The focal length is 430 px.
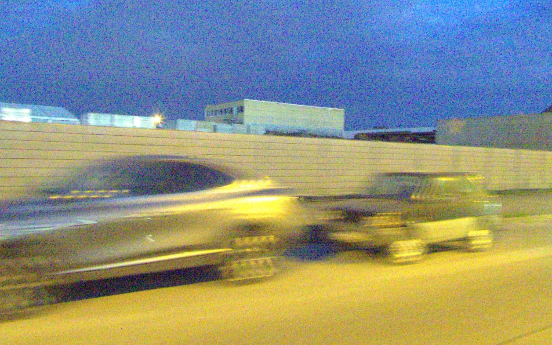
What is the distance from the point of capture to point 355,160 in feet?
51.5

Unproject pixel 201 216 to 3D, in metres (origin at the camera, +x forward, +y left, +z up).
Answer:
(5.01, 0.87, -0.50)

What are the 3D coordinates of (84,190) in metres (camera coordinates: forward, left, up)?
(4.28, 1.97, -0.18)

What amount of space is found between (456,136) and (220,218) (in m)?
46.0

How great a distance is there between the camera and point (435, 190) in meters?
7.48

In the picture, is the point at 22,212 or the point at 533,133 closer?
the point at 22,212

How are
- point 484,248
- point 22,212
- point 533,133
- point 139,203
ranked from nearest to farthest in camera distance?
point 22,212 < point 139,203 < point 484,248 < point 533,133

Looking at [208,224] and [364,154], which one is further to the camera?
[364,154]

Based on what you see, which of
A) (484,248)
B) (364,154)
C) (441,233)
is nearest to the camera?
(441,233)

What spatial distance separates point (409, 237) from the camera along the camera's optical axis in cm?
696

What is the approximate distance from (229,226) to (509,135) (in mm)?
43568

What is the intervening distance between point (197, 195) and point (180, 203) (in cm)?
23

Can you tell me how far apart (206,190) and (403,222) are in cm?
355

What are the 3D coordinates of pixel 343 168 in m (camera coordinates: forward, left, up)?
(15.35, -2.29, 0.15)

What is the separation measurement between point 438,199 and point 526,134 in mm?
38797

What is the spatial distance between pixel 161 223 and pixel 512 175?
21.4 meters

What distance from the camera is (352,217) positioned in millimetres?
7040

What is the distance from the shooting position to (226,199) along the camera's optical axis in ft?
16.8

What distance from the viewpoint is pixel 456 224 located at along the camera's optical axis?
25.6ft

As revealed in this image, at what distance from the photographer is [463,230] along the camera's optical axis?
799cm

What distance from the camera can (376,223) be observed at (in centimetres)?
662

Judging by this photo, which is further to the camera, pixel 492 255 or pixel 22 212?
pixel 492 255

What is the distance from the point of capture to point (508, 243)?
8829 mm
